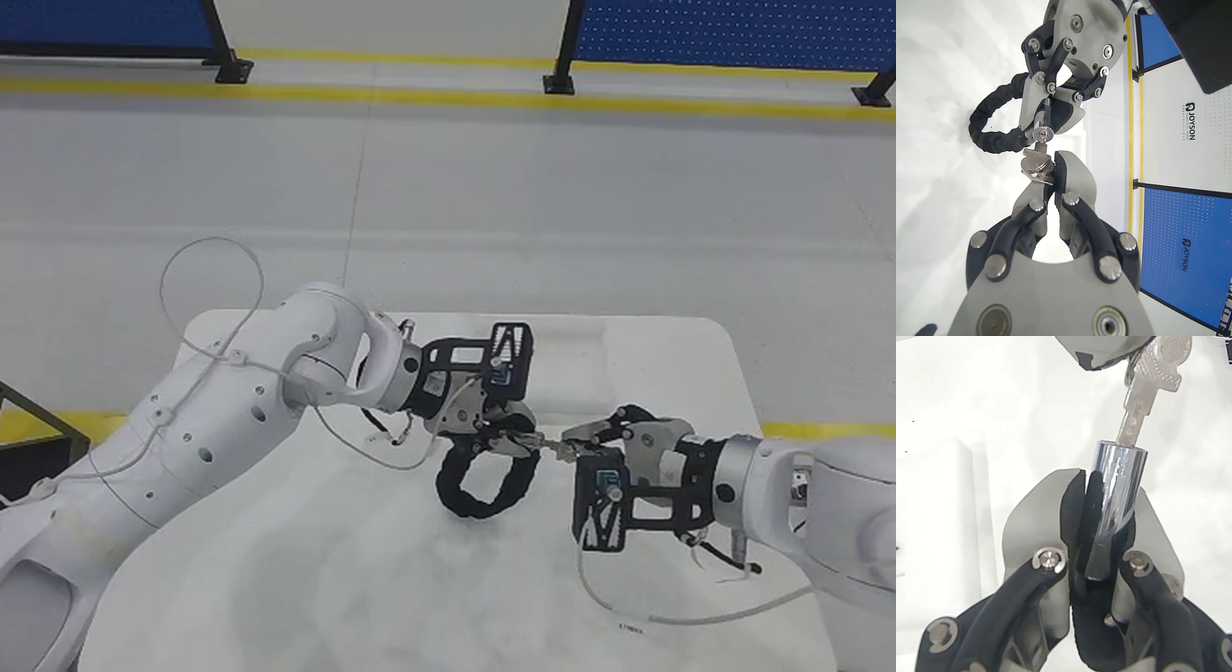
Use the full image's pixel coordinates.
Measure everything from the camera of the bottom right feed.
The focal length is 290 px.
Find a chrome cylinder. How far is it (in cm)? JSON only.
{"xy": [1118, 490], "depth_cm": 10.4}
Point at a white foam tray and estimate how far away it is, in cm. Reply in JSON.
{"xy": [906, 543], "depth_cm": 37.3}
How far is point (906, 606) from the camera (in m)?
0.35
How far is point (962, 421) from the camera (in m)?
0.44
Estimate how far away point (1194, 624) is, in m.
0.07
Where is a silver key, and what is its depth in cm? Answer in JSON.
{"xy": [1155, 368], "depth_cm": 10.0}
